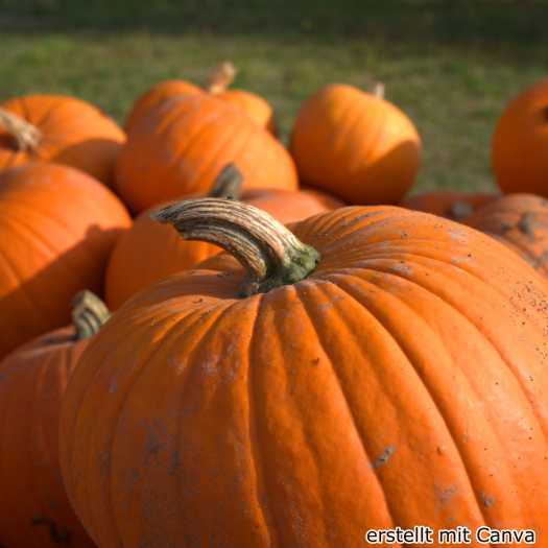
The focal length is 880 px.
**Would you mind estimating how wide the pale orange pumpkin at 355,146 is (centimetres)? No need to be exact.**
18 centimeters.

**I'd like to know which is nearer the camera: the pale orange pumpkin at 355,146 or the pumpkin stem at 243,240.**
The pumpkin stem.

